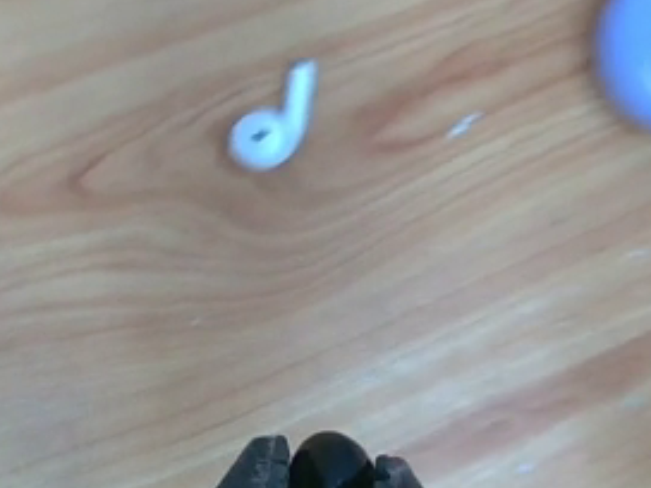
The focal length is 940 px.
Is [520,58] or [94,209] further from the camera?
[520,58]

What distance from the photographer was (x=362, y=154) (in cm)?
27.3

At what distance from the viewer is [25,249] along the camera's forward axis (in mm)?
252

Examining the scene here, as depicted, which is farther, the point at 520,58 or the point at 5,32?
the point at 520,58

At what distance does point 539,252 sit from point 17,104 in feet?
0.503

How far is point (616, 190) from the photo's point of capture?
0.287 m

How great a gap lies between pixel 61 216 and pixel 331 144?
0.254ft

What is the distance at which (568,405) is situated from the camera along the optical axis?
27.8 cm

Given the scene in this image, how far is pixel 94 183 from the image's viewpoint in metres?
0.257

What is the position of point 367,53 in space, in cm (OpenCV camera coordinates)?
(1.2, -5.4, 27.6)

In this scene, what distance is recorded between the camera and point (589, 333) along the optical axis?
11.08 inches

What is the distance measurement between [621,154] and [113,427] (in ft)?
0.560

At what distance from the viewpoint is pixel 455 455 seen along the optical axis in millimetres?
270

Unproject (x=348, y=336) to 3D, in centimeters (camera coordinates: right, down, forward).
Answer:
(0.7, 2.7, 26.7)

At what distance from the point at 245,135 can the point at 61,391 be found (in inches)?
3.36

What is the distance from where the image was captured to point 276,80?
0.884 feet

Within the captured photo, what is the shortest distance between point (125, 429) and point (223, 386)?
0.029 meters

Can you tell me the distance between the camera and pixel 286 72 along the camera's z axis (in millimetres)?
270

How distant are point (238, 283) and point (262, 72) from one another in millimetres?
59

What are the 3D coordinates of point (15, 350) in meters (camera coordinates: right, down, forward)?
(-0.083, 0.029, 0.249)
